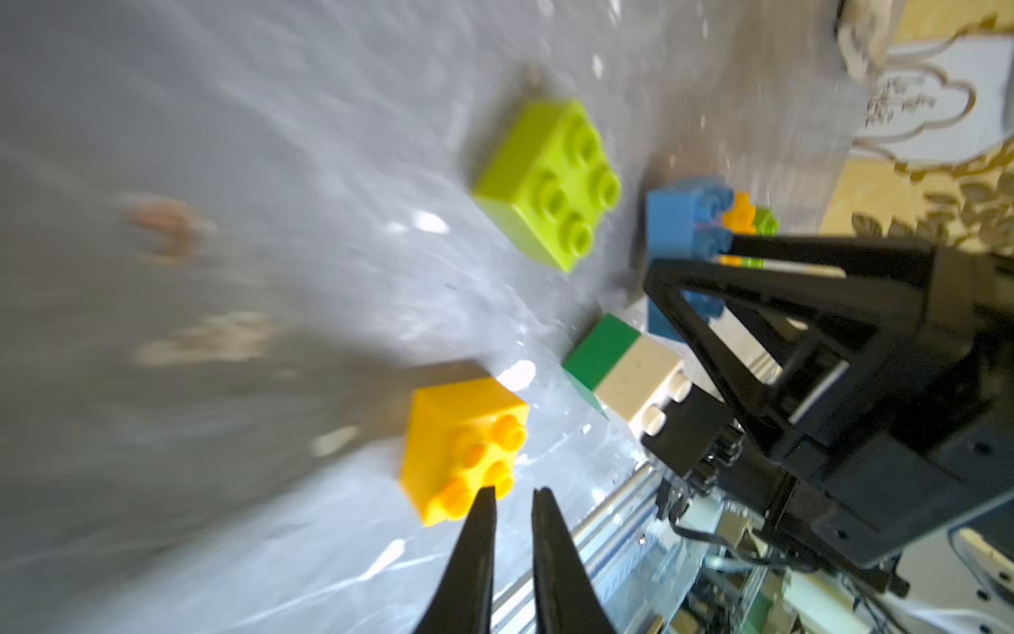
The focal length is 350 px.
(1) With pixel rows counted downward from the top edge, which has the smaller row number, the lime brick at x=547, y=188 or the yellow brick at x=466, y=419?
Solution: the lime brick
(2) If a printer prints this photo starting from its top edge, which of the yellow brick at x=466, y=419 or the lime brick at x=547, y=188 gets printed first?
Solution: the lime brick
